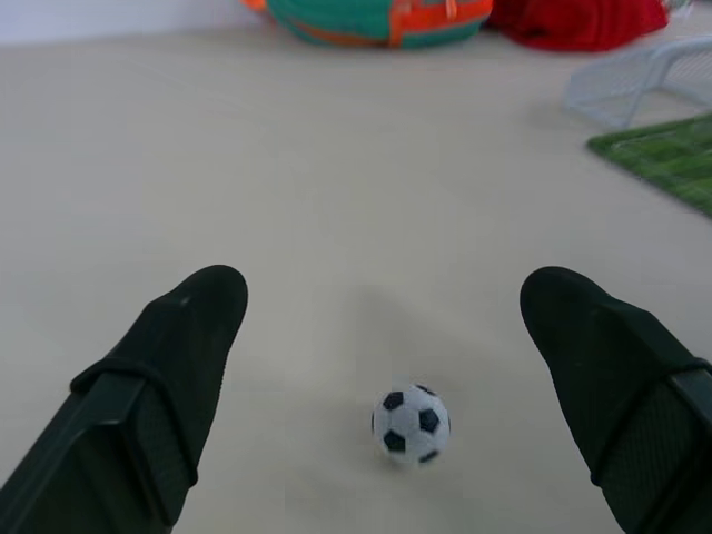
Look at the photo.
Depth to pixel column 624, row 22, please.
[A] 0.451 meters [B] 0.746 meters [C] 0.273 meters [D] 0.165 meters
[A]
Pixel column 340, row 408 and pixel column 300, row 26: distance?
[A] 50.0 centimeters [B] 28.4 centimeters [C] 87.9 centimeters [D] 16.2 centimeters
[A]
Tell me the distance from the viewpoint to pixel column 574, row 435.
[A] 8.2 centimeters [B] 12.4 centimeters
[A]
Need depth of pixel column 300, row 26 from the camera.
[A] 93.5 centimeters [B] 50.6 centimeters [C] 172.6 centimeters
[B]
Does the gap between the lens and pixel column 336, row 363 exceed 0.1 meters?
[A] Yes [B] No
[A]
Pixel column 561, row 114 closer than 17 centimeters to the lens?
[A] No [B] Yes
[A]
